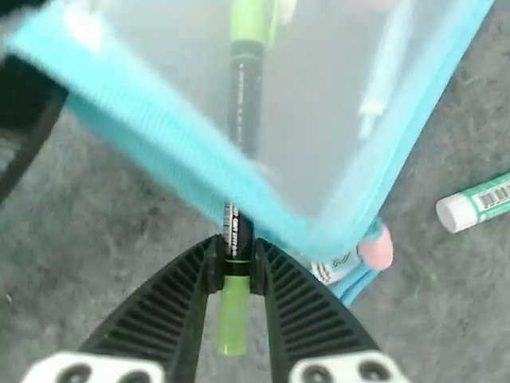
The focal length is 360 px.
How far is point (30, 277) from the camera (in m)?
0.21
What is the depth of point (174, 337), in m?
0.09
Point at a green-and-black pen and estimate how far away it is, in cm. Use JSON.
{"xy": [232, 320], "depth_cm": 12.9}
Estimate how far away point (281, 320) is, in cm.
9.5
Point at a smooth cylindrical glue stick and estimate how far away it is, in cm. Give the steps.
Pixel: (473, 203)
Endpoints: (471, 187), (484, 221)
Apparent span = √((484 − 471)² + (221 − 187)²) = 36 px
Physical span ≈ 2.0 cm
Depth = focal length × physical span ÷ apparent span = 360 × 2.0 ÷ 36 = 20.0 cm
